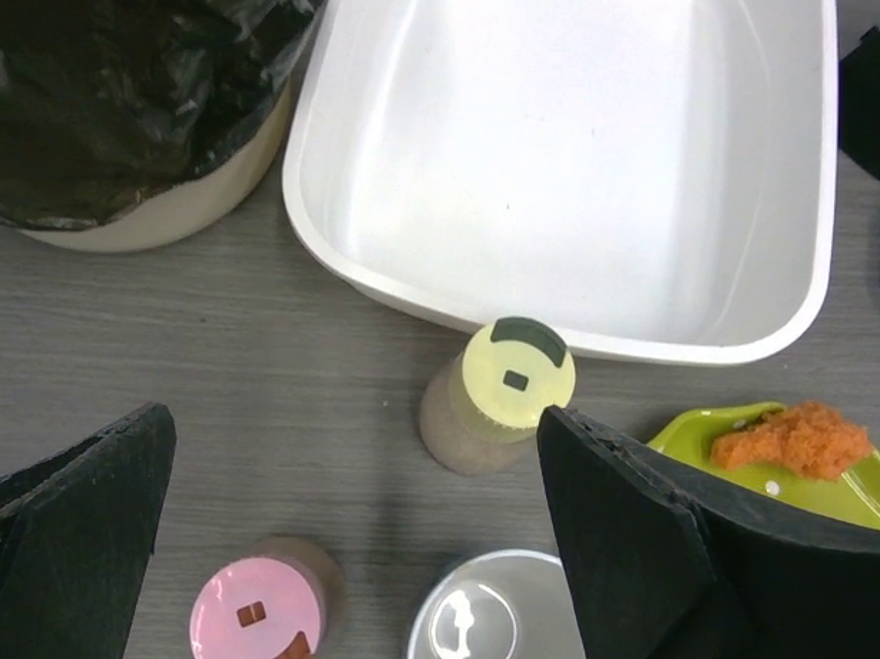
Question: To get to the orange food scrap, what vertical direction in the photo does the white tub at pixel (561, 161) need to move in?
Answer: down

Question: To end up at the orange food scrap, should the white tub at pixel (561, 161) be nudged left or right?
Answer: right

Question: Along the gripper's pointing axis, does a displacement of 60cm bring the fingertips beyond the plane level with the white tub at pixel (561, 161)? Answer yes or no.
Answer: yes

